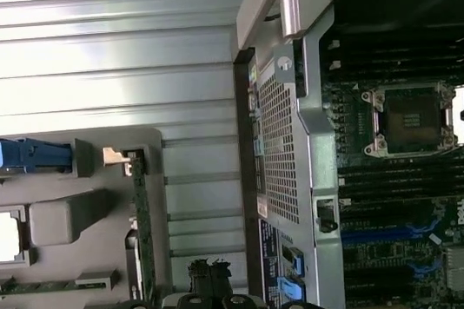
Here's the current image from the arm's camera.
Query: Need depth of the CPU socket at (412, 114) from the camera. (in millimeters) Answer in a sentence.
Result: Relative to the camera, the CPU socket at (412, 114) sits at a depth of 350 millimeters.
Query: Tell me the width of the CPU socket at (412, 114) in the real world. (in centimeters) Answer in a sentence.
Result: In reality, the CPU socket at (412, 114) is 8.2 centimeters wide.
